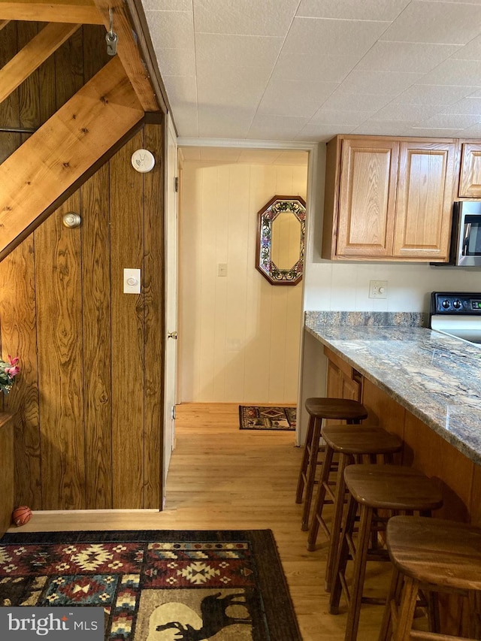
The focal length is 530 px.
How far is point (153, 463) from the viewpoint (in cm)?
282

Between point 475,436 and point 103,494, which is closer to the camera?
point 475,436

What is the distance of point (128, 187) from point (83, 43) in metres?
0.74

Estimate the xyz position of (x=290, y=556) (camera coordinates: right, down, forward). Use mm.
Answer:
(233, 1101, 2469)

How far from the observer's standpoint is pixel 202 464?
137 inches

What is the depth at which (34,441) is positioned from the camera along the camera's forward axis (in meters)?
2.74

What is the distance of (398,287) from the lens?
3.66m

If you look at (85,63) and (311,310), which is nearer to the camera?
(85,63)

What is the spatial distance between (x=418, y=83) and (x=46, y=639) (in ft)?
8.43

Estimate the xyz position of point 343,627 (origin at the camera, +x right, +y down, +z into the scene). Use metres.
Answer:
(0.39, 1.17, 2.02)

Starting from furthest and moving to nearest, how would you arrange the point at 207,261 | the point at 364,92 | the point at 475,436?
the point at 207,261
the point at 364,92
the point at 475,436

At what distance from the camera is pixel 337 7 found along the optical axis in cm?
156

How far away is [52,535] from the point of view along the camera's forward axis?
2578 mm

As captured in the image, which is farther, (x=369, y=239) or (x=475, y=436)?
(x=369, y=239)

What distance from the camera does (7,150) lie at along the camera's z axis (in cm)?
261

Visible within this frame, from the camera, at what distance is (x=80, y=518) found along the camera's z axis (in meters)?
2.76

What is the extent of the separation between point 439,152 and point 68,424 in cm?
269

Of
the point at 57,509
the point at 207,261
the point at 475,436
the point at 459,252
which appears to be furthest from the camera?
the point at 207,261

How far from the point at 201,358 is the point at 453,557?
353 centimetres

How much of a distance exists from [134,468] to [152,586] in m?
0.72

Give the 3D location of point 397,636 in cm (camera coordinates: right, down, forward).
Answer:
(42, 84, 142)

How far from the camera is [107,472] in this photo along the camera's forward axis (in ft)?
9.19

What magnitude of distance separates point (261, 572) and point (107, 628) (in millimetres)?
695
